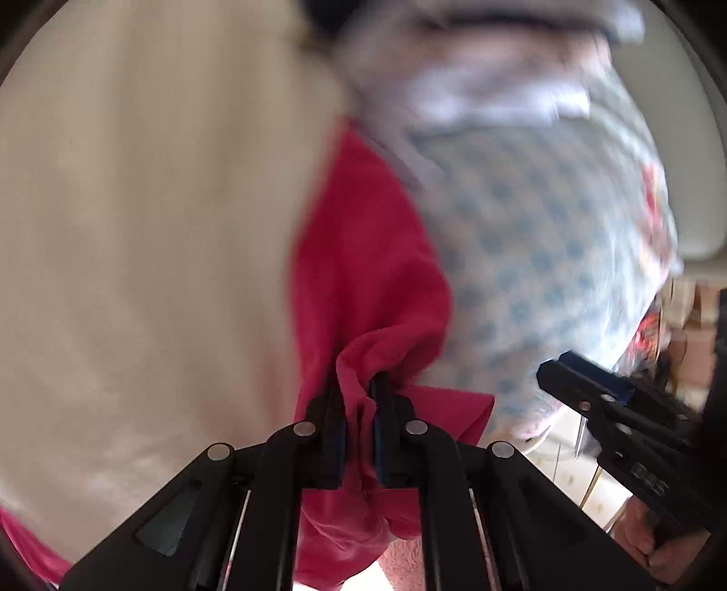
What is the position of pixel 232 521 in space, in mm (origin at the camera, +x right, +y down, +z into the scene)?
(-33, 57, 53)

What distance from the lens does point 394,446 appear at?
0.073m

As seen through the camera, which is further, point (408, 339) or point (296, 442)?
point (408, 339)

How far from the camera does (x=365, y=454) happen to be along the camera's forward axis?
0.087 m

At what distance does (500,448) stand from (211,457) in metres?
0.084

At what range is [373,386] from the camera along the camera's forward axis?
9.6cm

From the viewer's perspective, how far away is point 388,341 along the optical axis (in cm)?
10.3

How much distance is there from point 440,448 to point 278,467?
4.3 cm

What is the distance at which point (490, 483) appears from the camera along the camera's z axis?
0.061m

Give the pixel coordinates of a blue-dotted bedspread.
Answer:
(536, 255)

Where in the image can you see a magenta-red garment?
[364, 273]

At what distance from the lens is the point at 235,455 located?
69 mm

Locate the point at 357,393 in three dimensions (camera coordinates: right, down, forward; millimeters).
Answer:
(0, 29, 91)

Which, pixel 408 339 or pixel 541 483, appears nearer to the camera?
pixel 541 483

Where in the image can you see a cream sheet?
[159,227]

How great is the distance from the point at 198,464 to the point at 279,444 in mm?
25

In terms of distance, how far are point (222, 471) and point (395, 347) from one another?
7.3 centimetres

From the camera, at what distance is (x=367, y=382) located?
0.329 ft

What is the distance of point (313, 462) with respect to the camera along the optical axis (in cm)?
7.1

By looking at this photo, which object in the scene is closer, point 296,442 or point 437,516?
point 437,516
